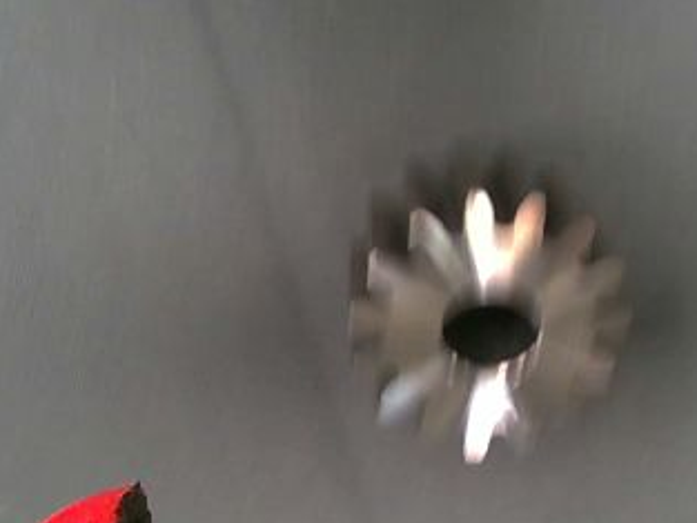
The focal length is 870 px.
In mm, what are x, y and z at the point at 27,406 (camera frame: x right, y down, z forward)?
(-59, 27, 164)

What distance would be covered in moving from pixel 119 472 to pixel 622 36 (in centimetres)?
12.1

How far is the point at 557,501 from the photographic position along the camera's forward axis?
17.4cm

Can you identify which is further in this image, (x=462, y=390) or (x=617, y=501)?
(x=617, y=501)

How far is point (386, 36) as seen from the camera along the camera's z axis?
136 millimetres

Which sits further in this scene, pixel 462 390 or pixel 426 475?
pixel 426 475

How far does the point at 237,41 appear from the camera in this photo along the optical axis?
136 millimetres

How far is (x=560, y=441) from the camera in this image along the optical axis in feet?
0.55

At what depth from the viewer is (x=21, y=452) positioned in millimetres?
169

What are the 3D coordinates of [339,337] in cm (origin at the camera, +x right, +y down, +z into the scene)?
(-0.1, 1.4, 15.8)

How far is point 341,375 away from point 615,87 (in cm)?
7.0

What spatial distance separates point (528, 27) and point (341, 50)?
0.095 ft

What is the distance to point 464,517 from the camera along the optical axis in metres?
0.18

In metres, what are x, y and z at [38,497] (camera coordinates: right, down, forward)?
(-0.061, 0.047, 0.174)

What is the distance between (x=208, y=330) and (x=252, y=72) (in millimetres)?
47

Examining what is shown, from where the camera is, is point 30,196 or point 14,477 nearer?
point 30,196

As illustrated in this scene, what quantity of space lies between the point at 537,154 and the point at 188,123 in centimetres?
5.7

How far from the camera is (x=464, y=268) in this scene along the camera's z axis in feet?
0.41

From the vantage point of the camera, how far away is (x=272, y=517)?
6.91 inches

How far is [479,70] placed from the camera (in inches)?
5.42

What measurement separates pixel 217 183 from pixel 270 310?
2.5cm
